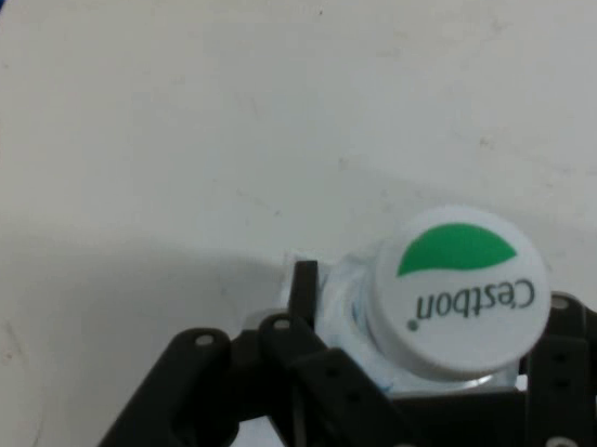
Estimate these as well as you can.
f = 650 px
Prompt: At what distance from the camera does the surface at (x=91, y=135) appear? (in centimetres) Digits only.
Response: 41.2

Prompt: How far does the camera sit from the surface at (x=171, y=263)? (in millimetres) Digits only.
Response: 384

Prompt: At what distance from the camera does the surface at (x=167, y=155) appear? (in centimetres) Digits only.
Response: 40.6

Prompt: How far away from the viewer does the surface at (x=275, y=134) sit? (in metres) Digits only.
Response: 0.409

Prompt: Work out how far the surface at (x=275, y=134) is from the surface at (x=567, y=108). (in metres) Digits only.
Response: 0.181

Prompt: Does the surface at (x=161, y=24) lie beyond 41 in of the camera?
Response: Nope

